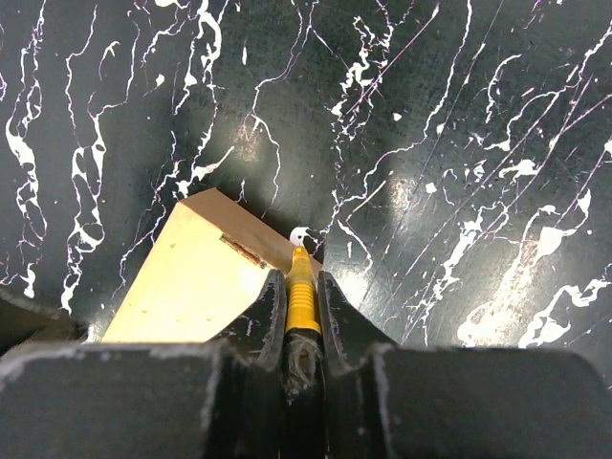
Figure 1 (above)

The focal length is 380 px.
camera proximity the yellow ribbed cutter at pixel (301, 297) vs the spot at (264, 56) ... yellow ribbed cutter at pixel (301, 297)
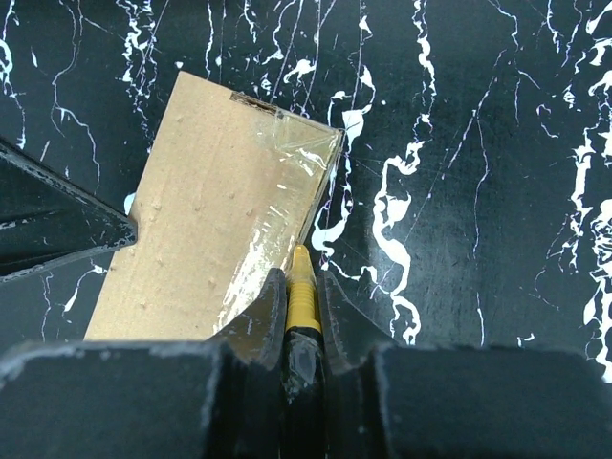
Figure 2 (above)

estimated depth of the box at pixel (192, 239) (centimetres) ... 20
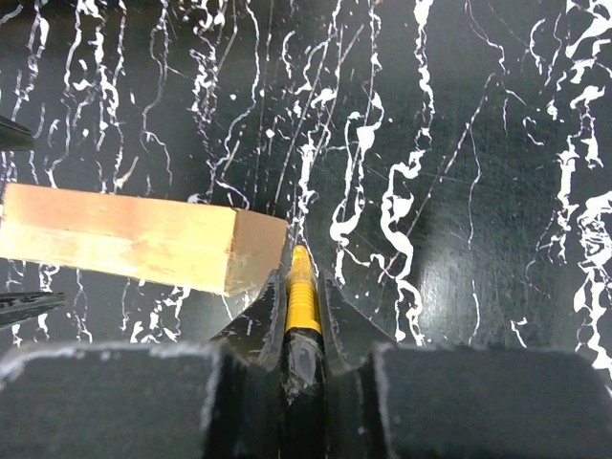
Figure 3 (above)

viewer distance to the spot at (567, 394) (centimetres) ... 3
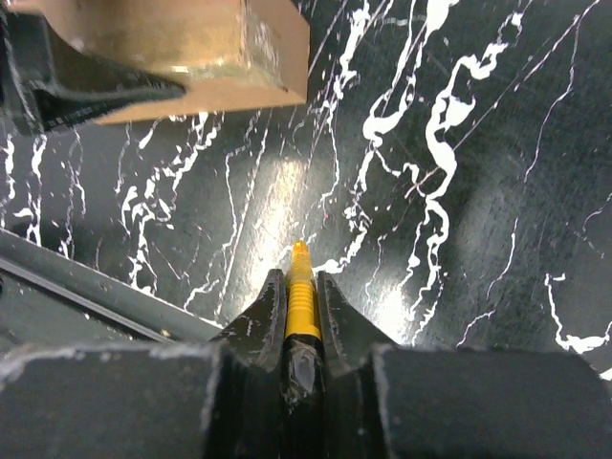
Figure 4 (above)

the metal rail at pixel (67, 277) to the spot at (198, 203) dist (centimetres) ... 16
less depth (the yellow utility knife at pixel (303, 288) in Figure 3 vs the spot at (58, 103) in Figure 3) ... yellow utility knife at pixel (303, 288) in Figure 3
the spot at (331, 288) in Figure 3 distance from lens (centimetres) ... 12
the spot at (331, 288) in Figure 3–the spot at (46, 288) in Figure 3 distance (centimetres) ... 36
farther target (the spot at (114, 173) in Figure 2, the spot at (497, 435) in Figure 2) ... spot at (114, 173) in Figure 2
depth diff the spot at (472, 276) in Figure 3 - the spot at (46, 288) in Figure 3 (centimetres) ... -9
